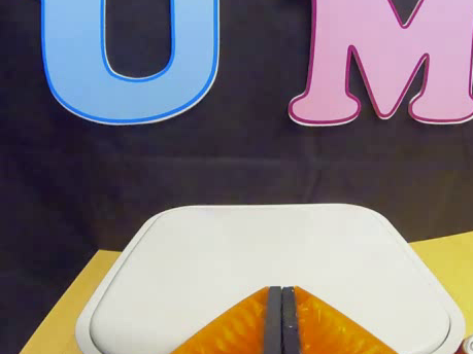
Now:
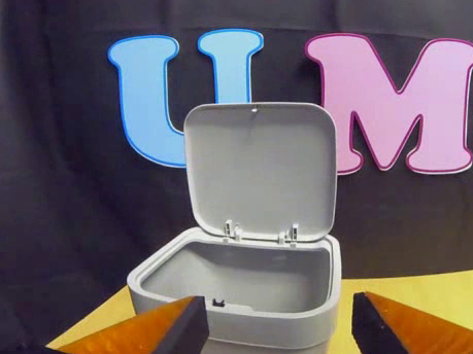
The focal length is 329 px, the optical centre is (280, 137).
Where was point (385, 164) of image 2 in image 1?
[386, 111]
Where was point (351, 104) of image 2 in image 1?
[349, 36]
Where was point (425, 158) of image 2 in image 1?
[429, 106]
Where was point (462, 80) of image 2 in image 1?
[470, 20]
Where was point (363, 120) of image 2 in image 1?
[362, 57]
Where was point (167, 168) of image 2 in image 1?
[104, 126]
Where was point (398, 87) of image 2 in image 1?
[403, 20]
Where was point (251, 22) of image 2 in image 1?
out of view
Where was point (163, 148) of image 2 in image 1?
[98, 99]
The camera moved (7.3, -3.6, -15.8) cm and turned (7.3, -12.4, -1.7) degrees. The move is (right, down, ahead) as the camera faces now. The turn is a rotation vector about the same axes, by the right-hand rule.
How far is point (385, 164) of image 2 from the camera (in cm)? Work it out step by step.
In image 1: (386, 111)
Lens distortion: too large to triangulate
Depth: about 65.5 cm
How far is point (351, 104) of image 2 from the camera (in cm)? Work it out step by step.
In image 1: (349, 36)
Lens distortion: too large to triangulate
Depth: about 63.1 cm
